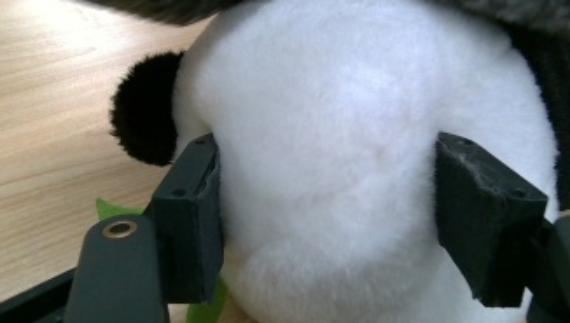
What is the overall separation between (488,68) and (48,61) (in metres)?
0.20

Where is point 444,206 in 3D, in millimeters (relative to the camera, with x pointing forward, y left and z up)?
(87, -37, -11)

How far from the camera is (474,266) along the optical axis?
7.6 cm

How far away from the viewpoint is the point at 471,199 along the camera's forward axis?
0.08 meters

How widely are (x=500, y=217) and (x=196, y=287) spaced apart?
0.195 feet

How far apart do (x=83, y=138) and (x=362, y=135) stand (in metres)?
0.14

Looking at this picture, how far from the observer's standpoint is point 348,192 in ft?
0.33

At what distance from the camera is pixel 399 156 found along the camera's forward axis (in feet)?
0.30

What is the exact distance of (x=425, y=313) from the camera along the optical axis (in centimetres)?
10.6

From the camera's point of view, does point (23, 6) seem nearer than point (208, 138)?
No

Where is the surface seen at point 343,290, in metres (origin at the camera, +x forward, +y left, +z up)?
(0.101, -0.016, -0.034)

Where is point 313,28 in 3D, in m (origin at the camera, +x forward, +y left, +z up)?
(0.103, -0.008, 0.037)

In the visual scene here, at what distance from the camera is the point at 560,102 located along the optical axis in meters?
0.12

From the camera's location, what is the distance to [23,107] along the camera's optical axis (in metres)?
0.18

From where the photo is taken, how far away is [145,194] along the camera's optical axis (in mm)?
165

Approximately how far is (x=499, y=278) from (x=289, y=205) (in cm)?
5.1

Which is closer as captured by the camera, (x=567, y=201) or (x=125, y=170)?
(x=567, y=201)

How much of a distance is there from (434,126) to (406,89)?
0.01 metres

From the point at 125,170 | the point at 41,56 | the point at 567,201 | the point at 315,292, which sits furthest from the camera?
the point at 41,56

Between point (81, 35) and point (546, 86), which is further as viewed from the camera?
point (81, 35)

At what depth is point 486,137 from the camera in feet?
0.37

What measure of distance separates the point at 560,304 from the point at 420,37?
2.89 inches

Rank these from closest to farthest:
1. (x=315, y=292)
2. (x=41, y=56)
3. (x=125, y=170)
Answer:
(x=315, y=292) < (x=125, y=170) < (x=41, y=56)
